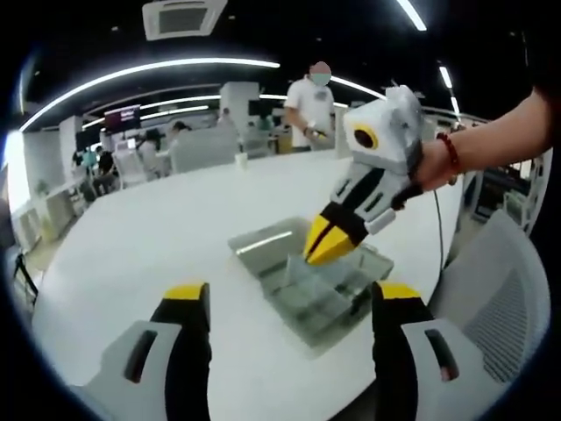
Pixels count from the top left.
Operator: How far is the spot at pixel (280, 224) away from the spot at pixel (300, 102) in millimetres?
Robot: 1387 mm.
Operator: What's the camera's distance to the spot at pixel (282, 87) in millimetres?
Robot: 4527 mm.
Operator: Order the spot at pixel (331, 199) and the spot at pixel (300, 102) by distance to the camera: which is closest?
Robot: The spot at pixel (331, 199).
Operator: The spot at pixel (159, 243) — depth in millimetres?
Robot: 359 mm.
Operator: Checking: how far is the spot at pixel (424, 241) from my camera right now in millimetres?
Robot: 342 mm.
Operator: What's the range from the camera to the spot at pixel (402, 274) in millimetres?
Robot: 269 mm.
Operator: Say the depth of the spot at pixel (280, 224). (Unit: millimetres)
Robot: 391 mm.
